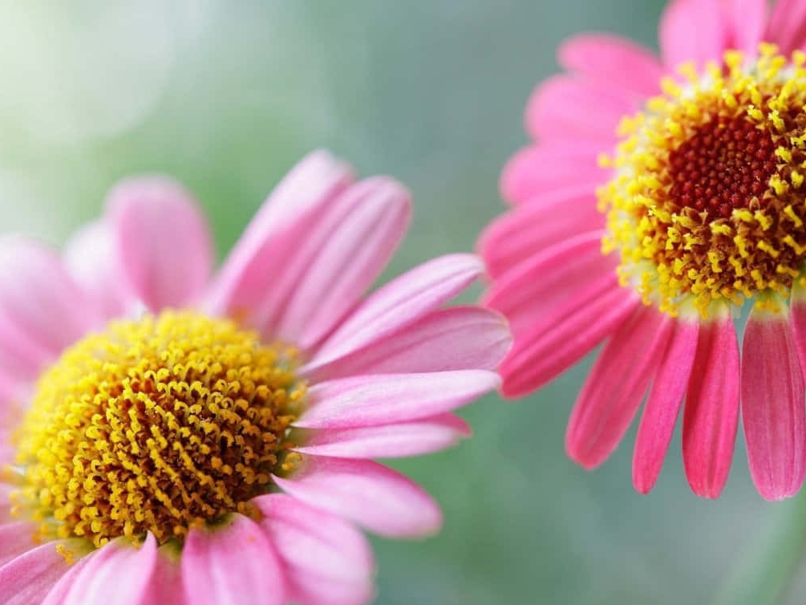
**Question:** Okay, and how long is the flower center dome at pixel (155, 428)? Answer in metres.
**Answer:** 0.017 m

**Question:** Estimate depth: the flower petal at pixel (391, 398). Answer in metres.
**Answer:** 0.071 m

